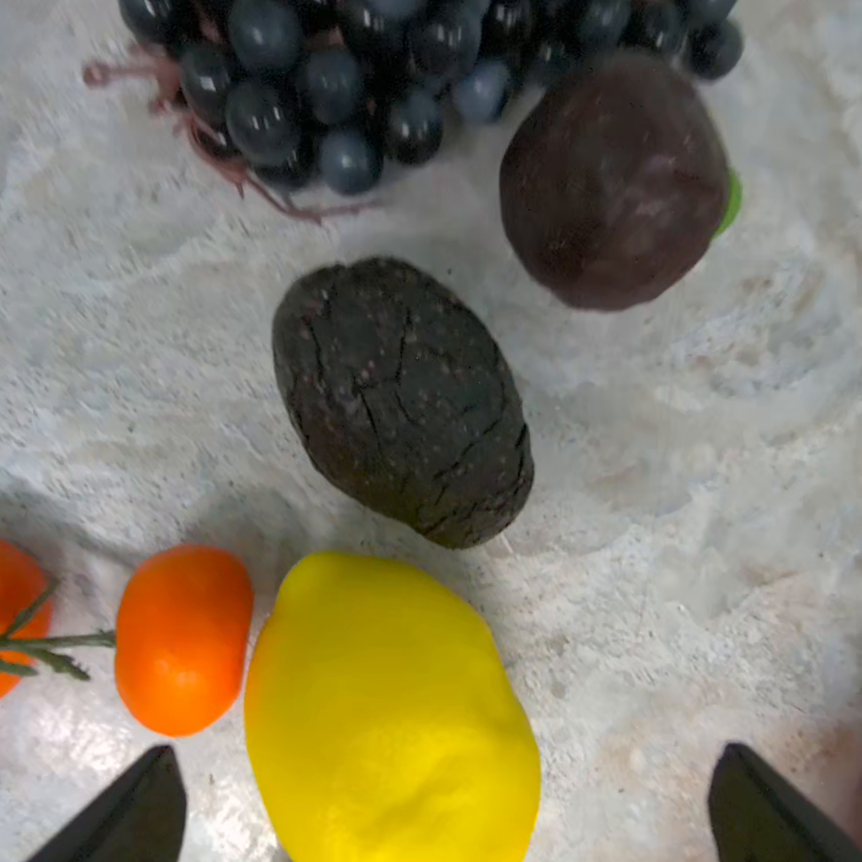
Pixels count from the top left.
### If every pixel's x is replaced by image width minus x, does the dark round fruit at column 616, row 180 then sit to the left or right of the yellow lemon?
Left.

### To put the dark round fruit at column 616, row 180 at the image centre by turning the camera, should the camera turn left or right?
Right.

